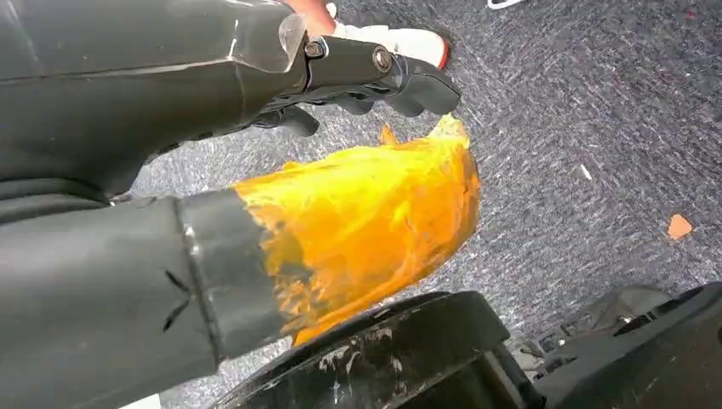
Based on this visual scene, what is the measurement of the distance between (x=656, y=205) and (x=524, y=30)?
0.284 meters

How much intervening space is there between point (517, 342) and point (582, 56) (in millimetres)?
364

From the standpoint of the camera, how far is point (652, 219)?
391mm

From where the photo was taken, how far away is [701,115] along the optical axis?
14.99 inches

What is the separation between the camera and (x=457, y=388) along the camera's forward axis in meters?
0.076

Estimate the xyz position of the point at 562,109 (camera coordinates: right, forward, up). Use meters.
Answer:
(0.255, 0.462, 0.122)

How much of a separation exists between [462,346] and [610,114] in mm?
464

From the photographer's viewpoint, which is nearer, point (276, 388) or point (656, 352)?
point (276, 388)

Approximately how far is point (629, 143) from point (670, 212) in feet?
0.282

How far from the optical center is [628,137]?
0.415 meters

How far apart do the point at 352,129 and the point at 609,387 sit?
21.39 inches

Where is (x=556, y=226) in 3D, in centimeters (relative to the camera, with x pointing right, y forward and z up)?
(23.7, 44.5, -2.4)

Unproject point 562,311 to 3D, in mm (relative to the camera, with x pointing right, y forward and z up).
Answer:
(235, 426, -122)

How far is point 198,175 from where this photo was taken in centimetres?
82.1

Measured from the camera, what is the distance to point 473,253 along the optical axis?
498 millimetres

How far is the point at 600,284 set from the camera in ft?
1.341

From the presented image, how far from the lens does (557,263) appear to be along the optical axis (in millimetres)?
438

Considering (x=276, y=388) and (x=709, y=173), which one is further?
(x=709, y=173)

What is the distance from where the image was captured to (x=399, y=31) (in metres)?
0.576

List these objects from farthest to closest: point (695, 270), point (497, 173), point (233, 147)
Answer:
point (233, 147), point (497, 173), point (695, 270)

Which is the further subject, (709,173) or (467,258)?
(467,258)

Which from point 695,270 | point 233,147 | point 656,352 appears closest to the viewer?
point 656,352

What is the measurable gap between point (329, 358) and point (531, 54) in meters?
0.541
